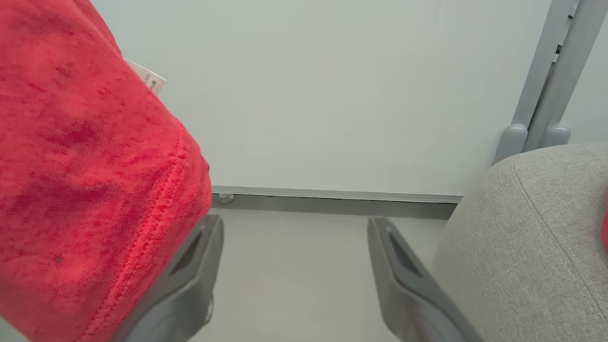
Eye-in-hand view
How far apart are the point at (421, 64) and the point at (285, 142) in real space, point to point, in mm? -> 270 mm
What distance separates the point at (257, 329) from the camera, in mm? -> 581 mm
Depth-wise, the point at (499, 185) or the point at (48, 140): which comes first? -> the point at (48, 140)
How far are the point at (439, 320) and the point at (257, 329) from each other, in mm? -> 567 mm
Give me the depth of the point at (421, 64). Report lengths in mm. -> 606 mm
